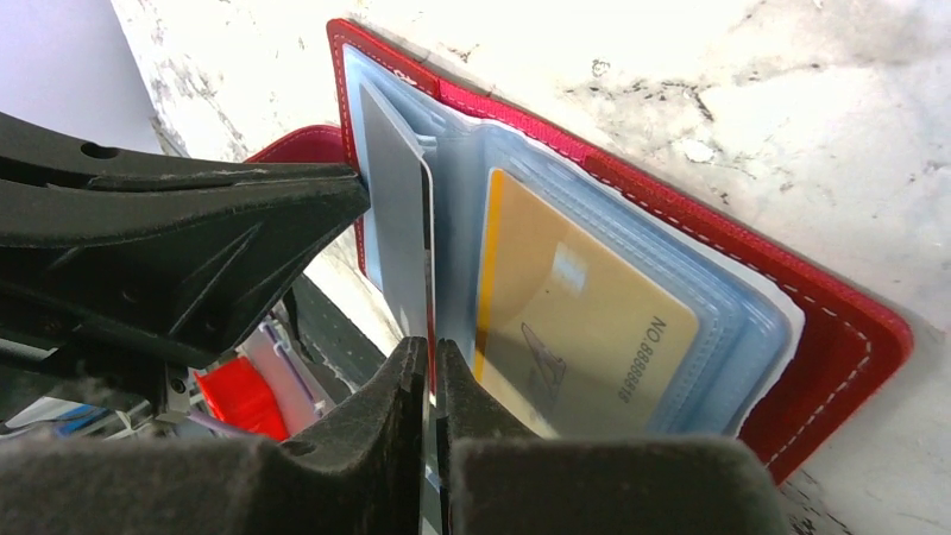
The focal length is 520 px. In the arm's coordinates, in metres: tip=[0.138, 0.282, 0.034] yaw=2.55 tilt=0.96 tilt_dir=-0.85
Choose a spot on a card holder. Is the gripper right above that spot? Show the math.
Card holder: pixel (855, 346)
Going straight down, the gripper lands at: (492, 317)
Offset right in the image ≈ 0.081 m
Offset up in the image ≈ 0.053 m, after correcting for the viewing angle (in raw pixels, the point is below the landing spot)
Image right, in the arm's axes = (cos(yaw), sin(yaw)) = (cos(2.55), sin(2.55)) = (-0.830, 0.558)
Image up, in the arm's axes = (-sin(yaw), cos(yaw)) = (-0.558, -0.830)
Move = offset right × image right + offset up × image up = 0.081 × (-0.830, 0.558) + 0.053 × (-0.558, -0.830) = (-0.097, 0.001) m
Goal = tip + move = (0.138, 0.282) + (-0.097, 0.001) = (0.041, 0.283) m
Distance to move = √((-0.097)² + 0.001²) = 0.097 m
Lined up (within 0.02 m)? 0.097 ≥ 0.02, so no
